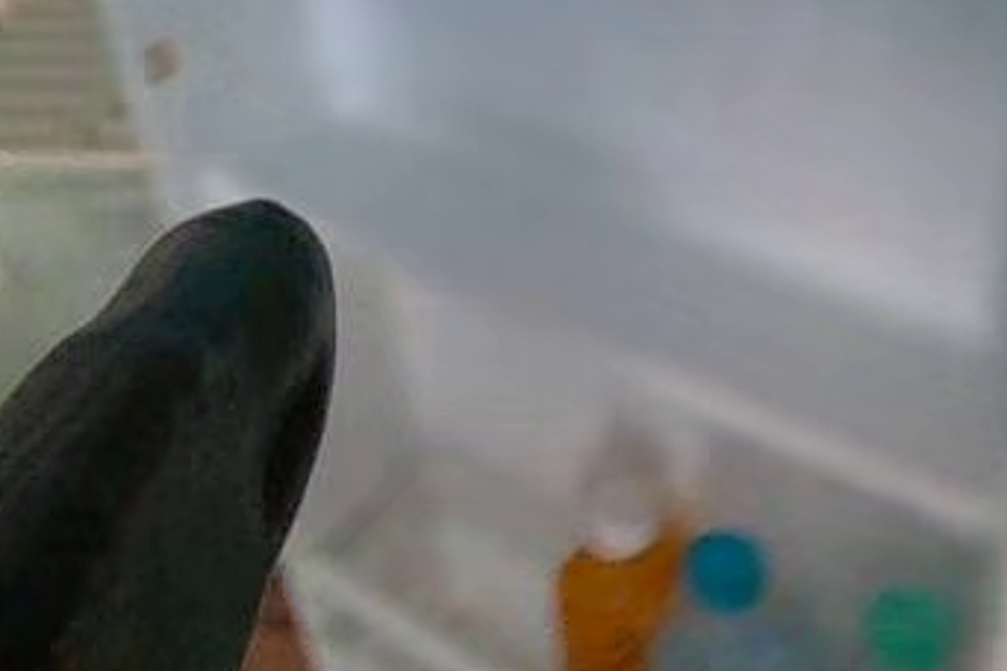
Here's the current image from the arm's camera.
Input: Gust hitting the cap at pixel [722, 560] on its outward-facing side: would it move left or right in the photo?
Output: left
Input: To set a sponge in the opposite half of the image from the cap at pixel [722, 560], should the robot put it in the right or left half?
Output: left
